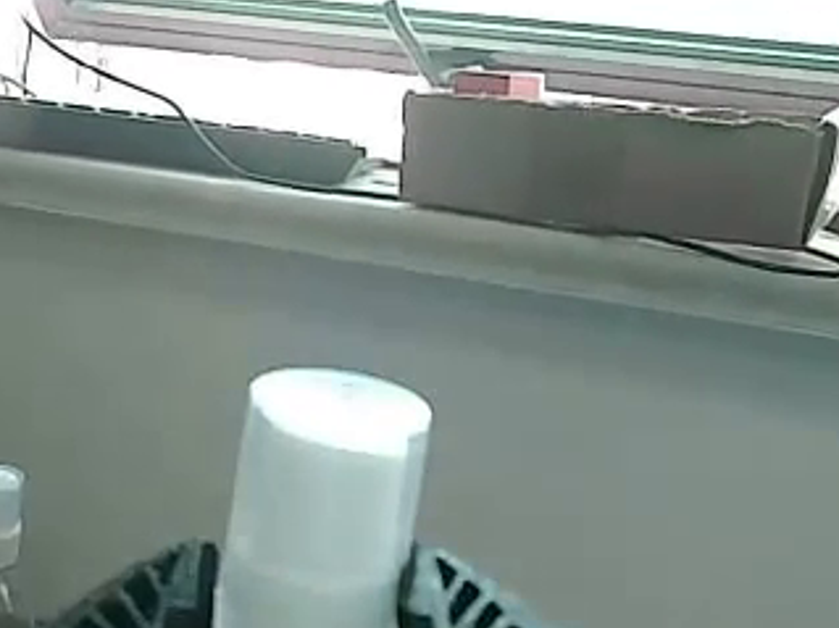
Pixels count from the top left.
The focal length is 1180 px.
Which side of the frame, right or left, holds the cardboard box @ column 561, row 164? Right.
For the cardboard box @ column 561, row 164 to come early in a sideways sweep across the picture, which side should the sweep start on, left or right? Right.
